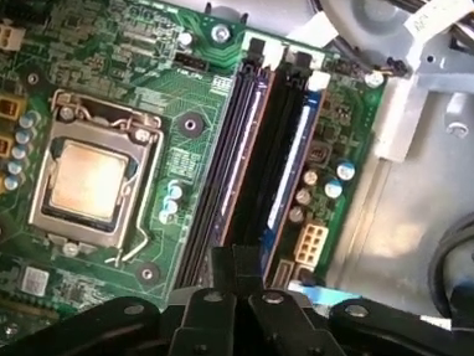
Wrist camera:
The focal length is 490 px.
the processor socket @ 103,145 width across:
5.0 cm.
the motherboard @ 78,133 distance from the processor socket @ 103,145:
1.3 cm.
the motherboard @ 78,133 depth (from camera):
22.2 cm.
